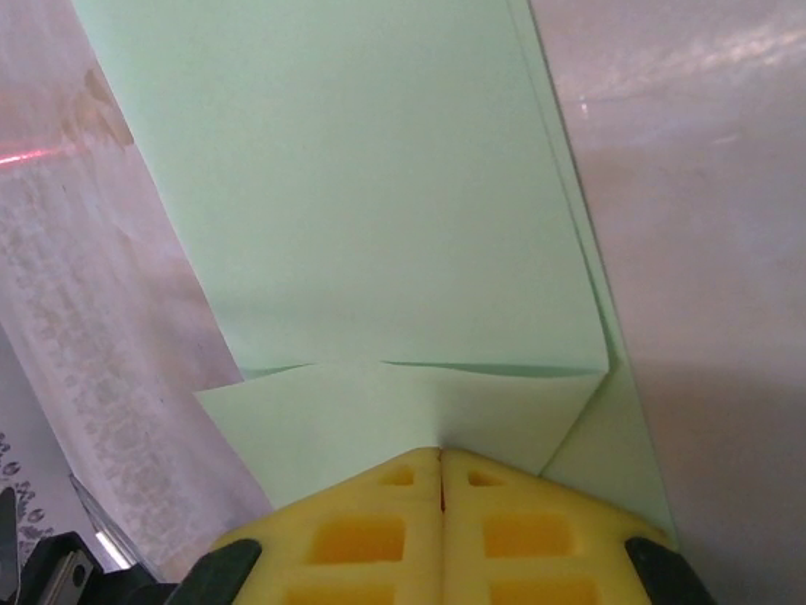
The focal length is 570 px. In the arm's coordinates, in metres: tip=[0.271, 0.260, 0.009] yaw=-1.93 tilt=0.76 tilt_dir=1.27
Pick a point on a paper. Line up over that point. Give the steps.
Paper: pixel (309, 426)
Where the gripper would land: (448, 471)
Offset right in the picture ≈ -0.038 m
Offset up in the picture ≈ -0.013 m, after correcting for the viewing angle (in raw pixels, the point is above the landing spot)
Picture right, in the arm's axes = (cos(yaw), sin(yaw)) = (cos(-1.93), sin(-1.93)) = (-0.352, -0.936)
Picture up, in the arm's axes = (-sin(yaw), cos(yaw)) = (0.936, -0.352)
Move = offset right × picture right + offset up × picture up = -0.038 × (-0.352, -0.936) + (-0.013) × (0.936, -0.352) = (0.001, 0.040) m
Target = tip + move = (0.271, 0.260) + (0.001, 0.040) = (0.272, 0.300) m
Length of the move = √(0.001² + 0.040²) = 0.040 m
Lined up already (within 0.02 m)? 0.040 ≥ 0.02, so no
